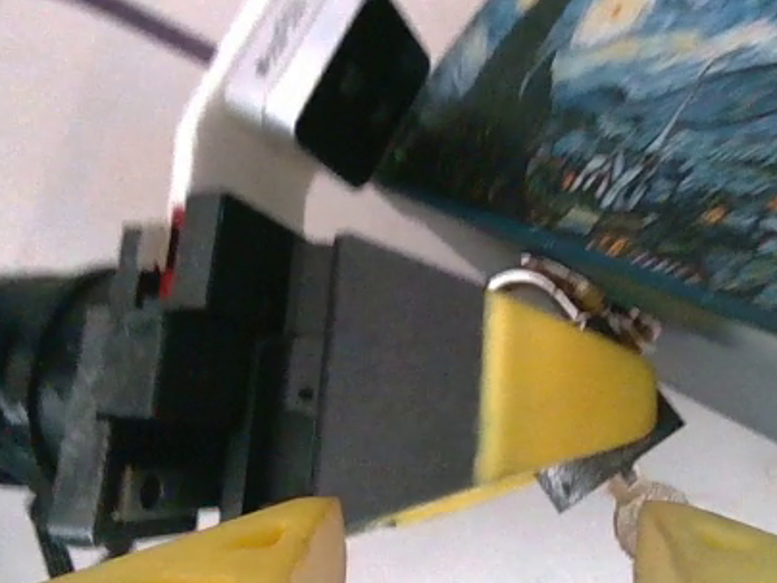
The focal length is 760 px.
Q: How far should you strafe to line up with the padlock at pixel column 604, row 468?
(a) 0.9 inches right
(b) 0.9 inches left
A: a
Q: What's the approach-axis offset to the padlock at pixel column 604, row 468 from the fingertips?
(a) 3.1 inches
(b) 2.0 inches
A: b
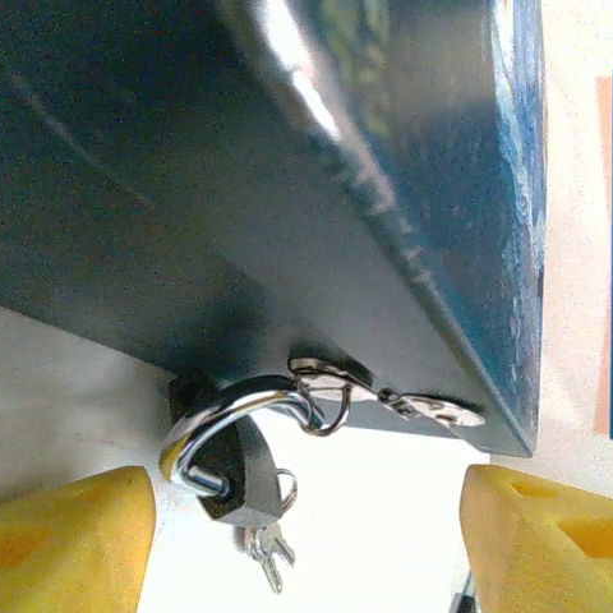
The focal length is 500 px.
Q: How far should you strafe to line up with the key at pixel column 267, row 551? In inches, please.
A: 0.5 inches left
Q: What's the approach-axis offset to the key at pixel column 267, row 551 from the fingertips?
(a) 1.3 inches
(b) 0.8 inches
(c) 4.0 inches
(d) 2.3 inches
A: a
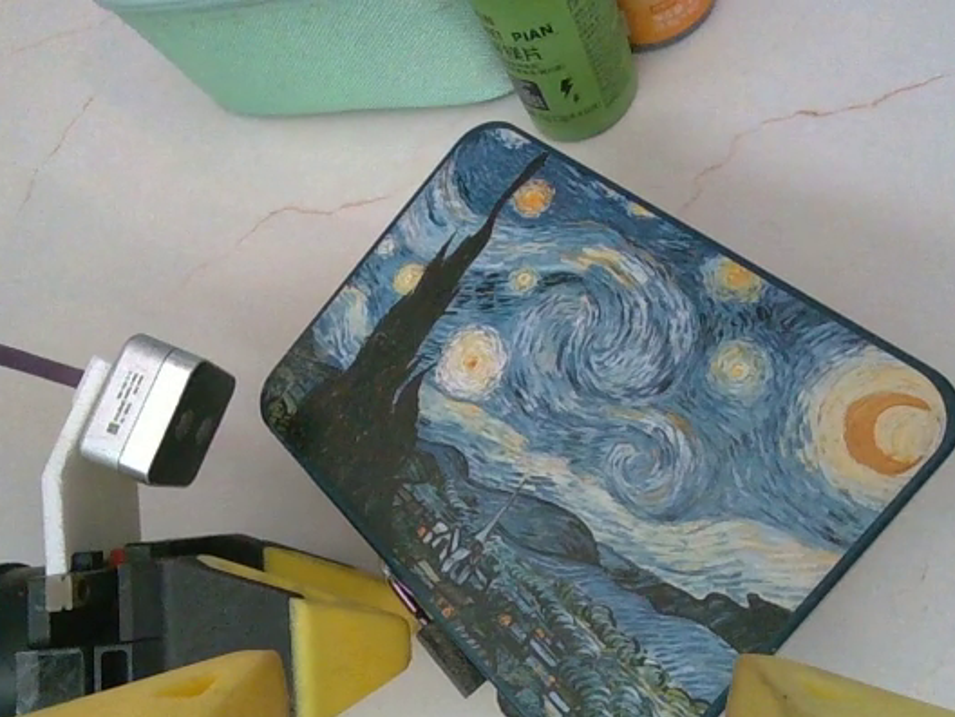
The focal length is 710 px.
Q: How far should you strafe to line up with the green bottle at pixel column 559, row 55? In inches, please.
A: 0.8 inches right
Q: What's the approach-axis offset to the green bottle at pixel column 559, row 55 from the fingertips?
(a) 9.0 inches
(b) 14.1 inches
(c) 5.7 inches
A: a
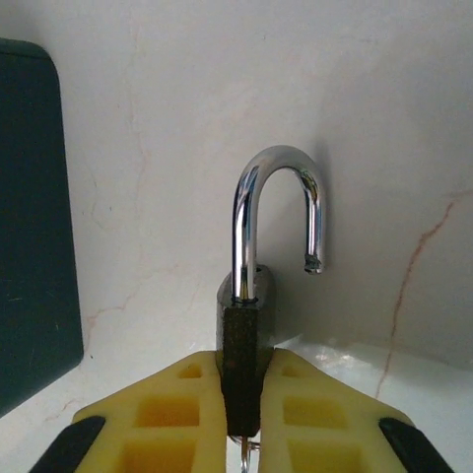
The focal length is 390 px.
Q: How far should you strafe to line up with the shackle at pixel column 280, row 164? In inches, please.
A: 0.3 inches right
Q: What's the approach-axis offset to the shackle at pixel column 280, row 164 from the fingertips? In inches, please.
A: 0.3 inches
